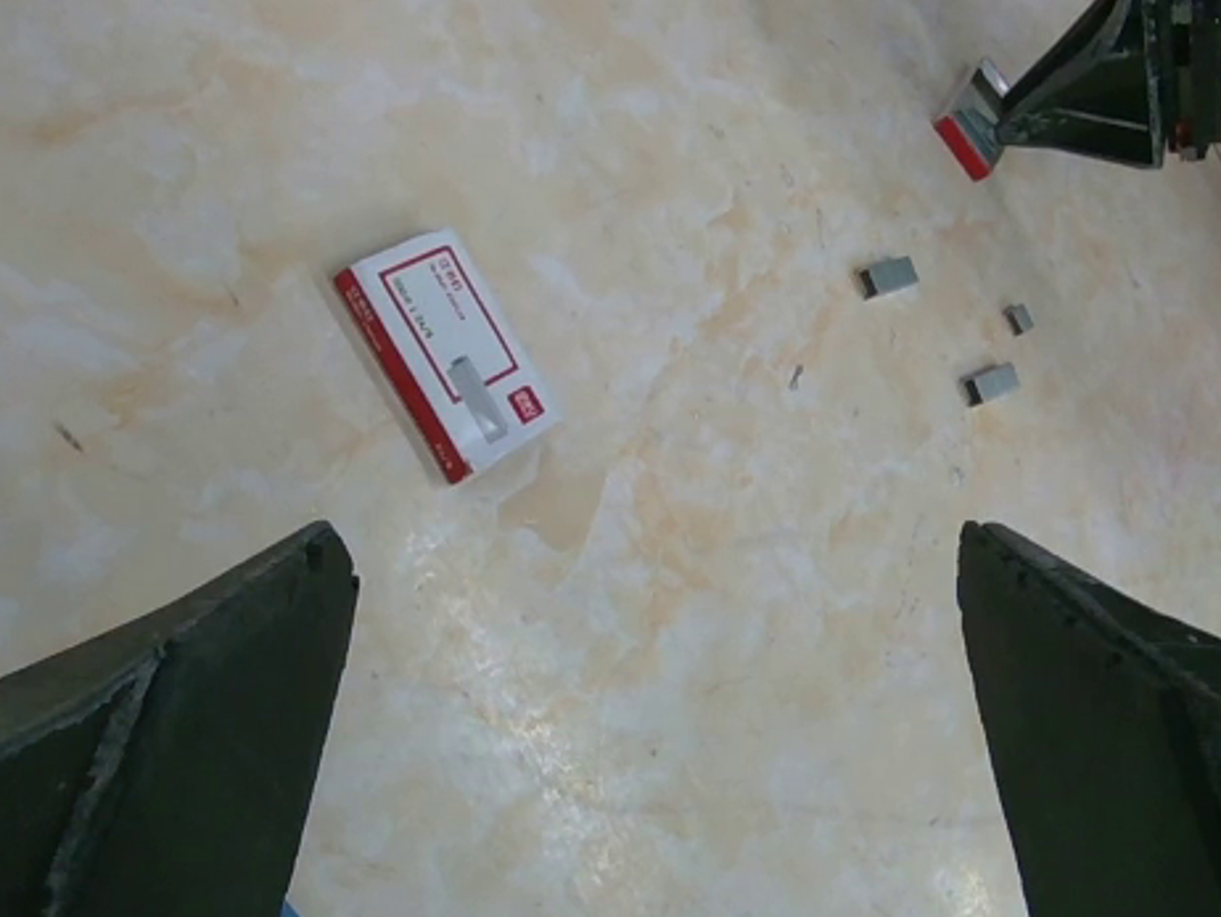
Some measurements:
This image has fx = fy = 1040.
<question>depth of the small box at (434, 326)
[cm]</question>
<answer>29.8</answer>
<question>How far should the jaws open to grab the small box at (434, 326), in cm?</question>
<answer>3.9</answer>
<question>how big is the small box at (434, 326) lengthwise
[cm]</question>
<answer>6.8</answer>
